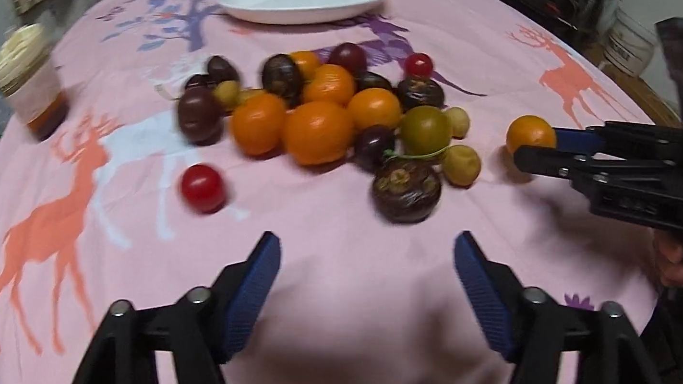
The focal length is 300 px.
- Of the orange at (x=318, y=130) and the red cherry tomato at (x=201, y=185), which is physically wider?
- The orange.
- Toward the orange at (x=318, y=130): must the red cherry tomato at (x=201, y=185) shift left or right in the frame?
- Right.
